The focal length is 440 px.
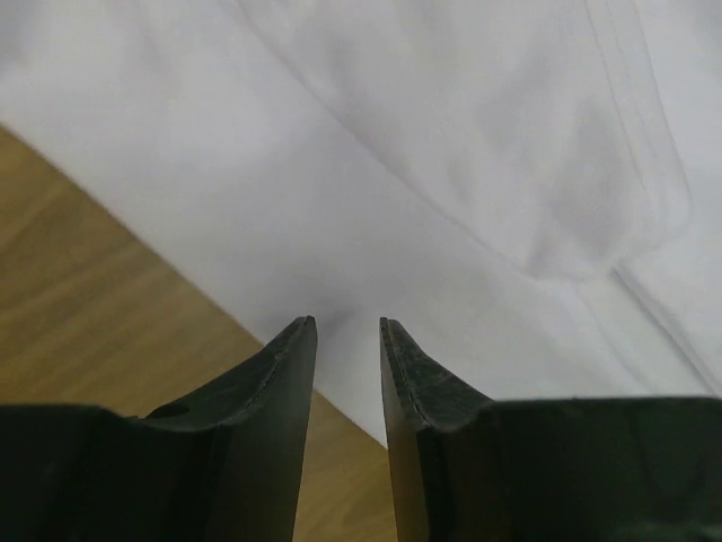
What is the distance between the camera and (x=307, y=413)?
12.7 centimetres

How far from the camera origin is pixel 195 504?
0.173ft

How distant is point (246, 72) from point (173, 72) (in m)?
0.024

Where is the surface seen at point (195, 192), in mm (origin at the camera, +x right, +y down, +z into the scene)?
(-60, -30, 157)

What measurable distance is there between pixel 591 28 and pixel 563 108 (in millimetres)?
28

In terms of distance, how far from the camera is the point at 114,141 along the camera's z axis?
150mm

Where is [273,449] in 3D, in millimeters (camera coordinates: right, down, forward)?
(-17, 31, 80)

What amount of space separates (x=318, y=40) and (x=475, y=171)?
0.071 m

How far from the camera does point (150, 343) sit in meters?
0.173

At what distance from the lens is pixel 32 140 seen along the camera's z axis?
0.486ft

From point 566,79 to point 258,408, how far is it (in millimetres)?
154

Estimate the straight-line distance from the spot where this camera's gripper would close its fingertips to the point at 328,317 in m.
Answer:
0.029

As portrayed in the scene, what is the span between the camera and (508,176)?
0.543 ft

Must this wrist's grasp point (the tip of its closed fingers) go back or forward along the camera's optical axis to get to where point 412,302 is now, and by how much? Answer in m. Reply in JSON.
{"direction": "forward", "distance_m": 0.029}

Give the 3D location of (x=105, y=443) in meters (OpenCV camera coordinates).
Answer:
(-0.021, 0.013, 0.035)

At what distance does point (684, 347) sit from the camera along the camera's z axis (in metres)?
0.202

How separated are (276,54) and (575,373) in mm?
180

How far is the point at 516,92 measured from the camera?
155mm

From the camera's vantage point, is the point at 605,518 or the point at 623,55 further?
the point at 623,55

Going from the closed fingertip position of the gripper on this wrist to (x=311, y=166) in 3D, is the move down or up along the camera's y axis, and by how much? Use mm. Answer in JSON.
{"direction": "up", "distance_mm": 56}

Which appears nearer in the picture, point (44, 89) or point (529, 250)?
point (44, 89)

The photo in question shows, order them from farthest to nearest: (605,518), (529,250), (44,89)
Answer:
(529,250) > (44,89) > (605,518)

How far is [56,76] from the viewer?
0.142 m

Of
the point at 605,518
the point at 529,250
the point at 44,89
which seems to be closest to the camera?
the point at 605,518

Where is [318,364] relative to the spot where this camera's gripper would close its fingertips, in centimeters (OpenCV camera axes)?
(-1.3, 2.0, 3.4)

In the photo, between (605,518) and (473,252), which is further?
(473,252)

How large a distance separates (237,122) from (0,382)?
0.137m
